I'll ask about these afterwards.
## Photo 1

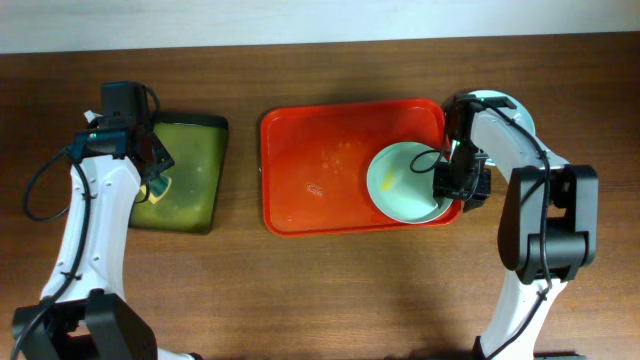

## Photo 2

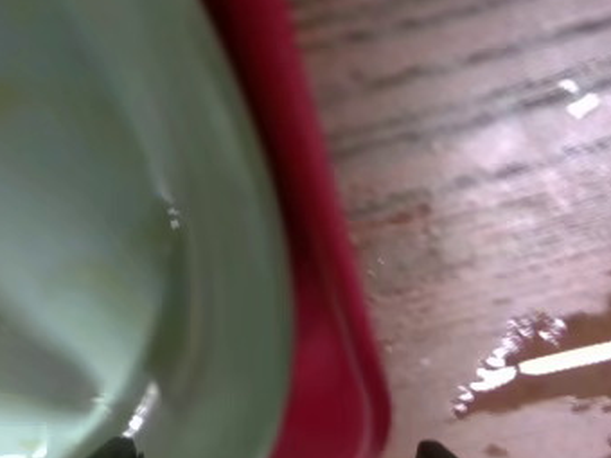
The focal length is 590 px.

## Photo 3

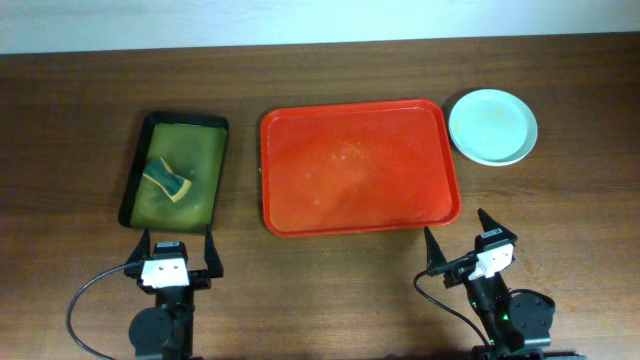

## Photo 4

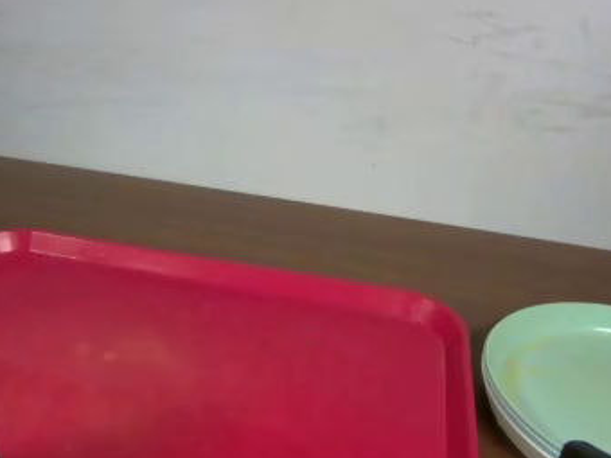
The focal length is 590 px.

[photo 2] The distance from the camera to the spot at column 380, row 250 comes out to 9.5 centimeters.
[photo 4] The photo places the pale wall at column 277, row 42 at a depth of 59.1 centimeters.
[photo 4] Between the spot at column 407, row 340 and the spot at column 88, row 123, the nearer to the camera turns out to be the spot at column 407, row 340.
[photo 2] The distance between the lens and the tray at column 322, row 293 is 9.7 centimeters.
